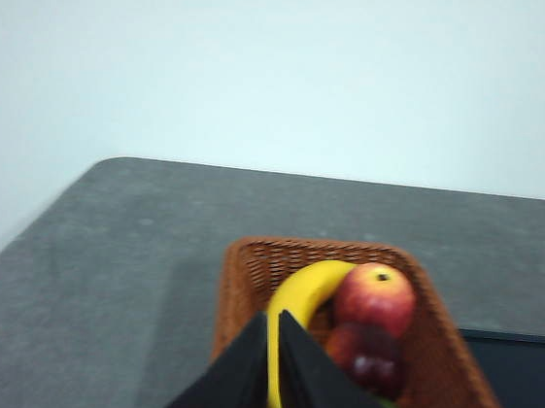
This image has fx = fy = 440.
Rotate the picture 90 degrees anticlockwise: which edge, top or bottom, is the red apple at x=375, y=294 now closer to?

Top.

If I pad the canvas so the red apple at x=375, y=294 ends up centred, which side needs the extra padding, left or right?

Right.

